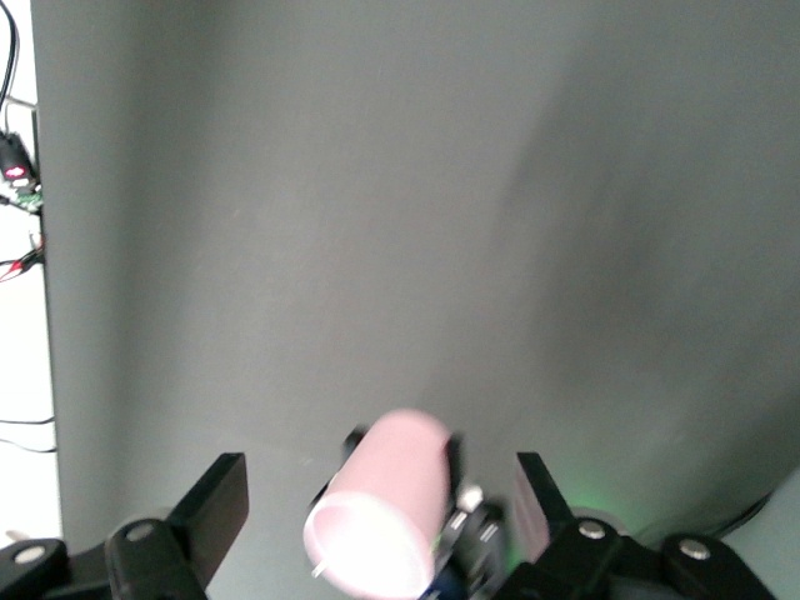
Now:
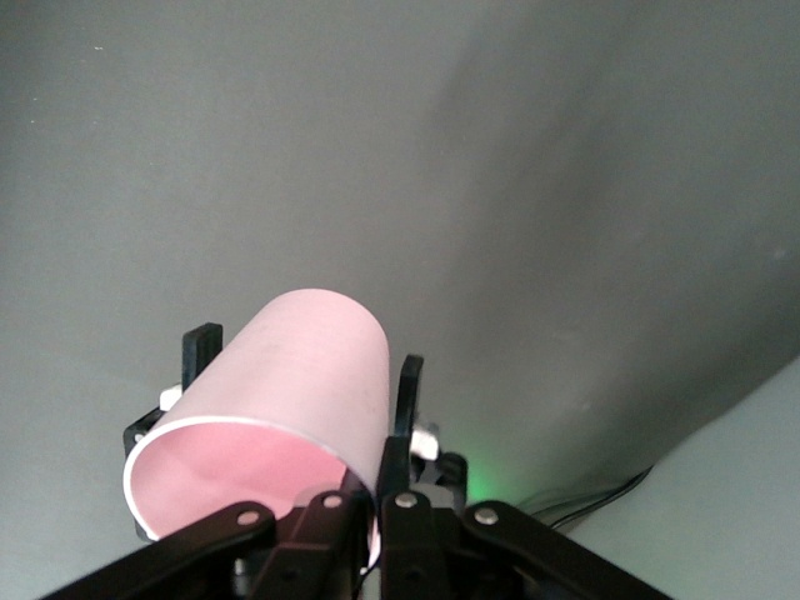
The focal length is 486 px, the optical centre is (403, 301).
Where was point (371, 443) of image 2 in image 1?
[440, 510]
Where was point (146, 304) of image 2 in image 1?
[285, 387]
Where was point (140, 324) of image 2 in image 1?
[282, 402]
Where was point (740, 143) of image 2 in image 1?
[783, 184]
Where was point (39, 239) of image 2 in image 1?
[207, 348]
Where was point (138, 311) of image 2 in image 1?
[279, 393]
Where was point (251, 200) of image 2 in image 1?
[354, 300]
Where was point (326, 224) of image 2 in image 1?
[415, 309]
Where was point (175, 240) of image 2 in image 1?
[301, 337]
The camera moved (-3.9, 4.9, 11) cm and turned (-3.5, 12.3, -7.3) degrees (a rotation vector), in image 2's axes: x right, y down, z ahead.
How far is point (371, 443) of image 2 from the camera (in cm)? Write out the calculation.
In image 1: (440, 510)
Lens distortion: small
With the camera's turn undone = (440, 510) rotated by (3.5, -12.3, 7.3) degrees = (311, 474)
Disparity in x = 311 − 371 = -60 px
Pixels from centre = 311 − 403 = -92 px
Depth = (focal length × move right − pixels from centre × move ahead) / disparity = (486 × (-3.9) − (-92) × 11) / (-60) = (-1895.4 − (-1012)) / (-60) = -883.4 / (-60) = 14.7 cm
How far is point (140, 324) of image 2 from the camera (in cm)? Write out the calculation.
In image 1: (282, 402)
Lens distortion: small
With the camera's turn undone = (282, 402) rotated by (3.5, -12.3, 7.3) degrees = (154, 354)
Disparity in y = 354 − 324 = 30 px
Pixels from centre = 354 − 301 = 53 px
Depth = (focal length × move down − pixels from centre × move ahead) / disparity = (486 × 4.9 − 53 × 11) / 30 = (2381.4 − 583) / 30 = 1798.4 / 30 = 59.9 cm
